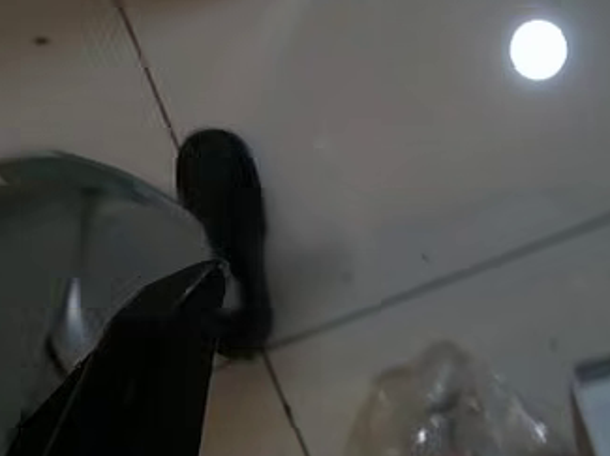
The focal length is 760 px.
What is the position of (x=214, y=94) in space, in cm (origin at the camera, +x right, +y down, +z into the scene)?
(-7.7, -11.6, 66.1)

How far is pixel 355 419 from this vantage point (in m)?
0.692

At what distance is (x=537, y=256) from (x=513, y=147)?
0.320 ft

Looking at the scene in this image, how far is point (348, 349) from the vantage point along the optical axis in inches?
26.94

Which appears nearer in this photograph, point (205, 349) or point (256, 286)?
point (205, 349)

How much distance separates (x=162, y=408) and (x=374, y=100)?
0.578 metres

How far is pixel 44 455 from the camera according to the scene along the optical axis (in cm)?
7.8

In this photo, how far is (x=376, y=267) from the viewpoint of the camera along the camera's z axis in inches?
26.43

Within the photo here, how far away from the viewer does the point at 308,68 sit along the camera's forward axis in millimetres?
649

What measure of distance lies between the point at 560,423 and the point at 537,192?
20.1cm

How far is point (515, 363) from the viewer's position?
2.193ft

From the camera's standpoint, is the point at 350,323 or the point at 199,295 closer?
the point at 199,295

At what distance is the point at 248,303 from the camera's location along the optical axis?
0.673m

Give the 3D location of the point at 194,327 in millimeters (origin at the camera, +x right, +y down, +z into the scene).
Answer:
(-14, 13, 103)

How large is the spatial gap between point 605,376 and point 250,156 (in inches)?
14.21

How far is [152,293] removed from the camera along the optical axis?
10.3 centimetres

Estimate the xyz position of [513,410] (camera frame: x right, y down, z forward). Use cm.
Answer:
(18.1, 15.7, 66.5)

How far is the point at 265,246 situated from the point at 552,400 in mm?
285

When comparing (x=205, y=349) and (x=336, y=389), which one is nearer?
(x=205, y=349)

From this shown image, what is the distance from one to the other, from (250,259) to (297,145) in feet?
0.347

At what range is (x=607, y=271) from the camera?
0.650 metres
